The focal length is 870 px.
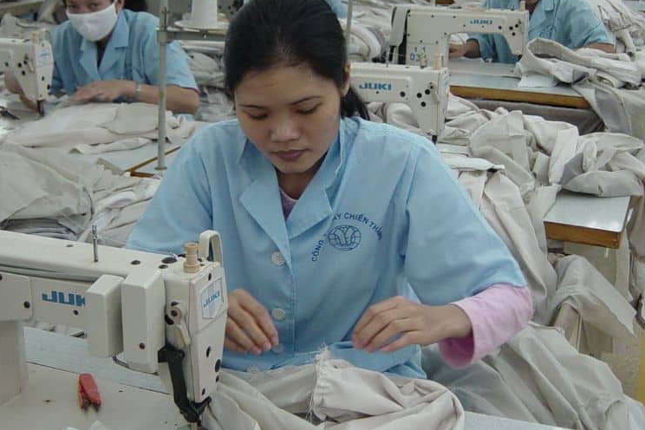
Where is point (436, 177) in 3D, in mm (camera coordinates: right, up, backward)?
(185, 61, -1417)

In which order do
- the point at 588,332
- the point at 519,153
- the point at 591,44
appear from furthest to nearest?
the point at 591,44
the point at 519,153
the point at 588,332

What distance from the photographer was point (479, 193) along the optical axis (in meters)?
2.14

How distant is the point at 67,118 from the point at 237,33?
1534 millimetres

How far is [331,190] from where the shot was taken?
1427mm

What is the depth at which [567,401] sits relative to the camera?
1.46m

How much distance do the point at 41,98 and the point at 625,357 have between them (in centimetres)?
220

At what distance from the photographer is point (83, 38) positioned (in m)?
3.13

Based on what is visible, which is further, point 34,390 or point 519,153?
point 519,153

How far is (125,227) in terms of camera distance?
207 centimetres

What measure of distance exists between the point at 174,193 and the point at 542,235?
1099 mm

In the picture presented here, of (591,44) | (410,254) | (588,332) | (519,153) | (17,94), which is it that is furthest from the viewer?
(591,44)

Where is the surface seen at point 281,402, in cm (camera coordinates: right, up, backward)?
(-6, -26, -123)

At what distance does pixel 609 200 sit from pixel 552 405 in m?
1.08

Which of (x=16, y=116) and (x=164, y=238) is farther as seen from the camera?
(x=16, y=116)

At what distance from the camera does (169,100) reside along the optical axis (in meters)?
3.04

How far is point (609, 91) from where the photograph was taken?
3.42 m

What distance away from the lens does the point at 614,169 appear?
2476 millimetres

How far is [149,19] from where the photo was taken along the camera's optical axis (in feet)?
10.2

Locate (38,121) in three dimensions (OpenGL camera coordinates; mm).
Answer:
(-886, 291, -2712)

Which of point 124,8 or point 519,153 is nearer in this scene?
point 519,153

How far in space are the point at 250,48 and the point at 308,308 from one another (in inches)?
17.4

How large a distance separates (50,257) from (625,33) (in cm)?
385
